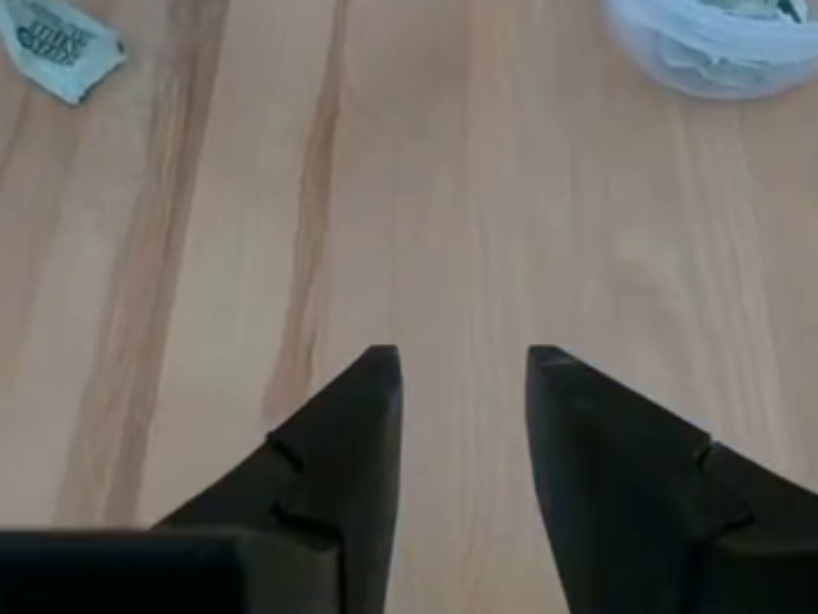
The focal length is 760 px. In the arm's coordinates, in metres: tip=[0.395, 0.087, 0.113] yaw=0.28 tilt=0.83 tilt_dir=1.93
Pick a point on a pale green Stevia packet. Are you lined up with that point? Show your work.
Pale green Stevia packet: at (66, 52)
Going straight down, the gripper lands at: (462, 500)
Offset right in the picture ≈ -0.141 m
Offset up in the picture ≈ 0.161 m
Picture right, in the arm's axes = (cos(yaw), sin(yaw)) = (cos(0.28), sin(0.28)) = (0.961, 0.276)
Picture up, in the arm's axes = (-sin(yaw), cos(yaw)) = (-0.276, 0.961)
Move = offset right * picture right + offset up * picture up = -0.141 * (0.961, 0.276) + 0.161 * (-0.276, 0.961) = (-0.180, 0.116) m
New position = tip + move = (0.395, 0.087) + (-0.180, 0.116) = (0.215, 0.203) m
Distance to move = sqrt((-0.180)^2 + 0.116^2) = 0.214 m
Lined up (within 0.02 m)? 0.214 >= 0.02, so no
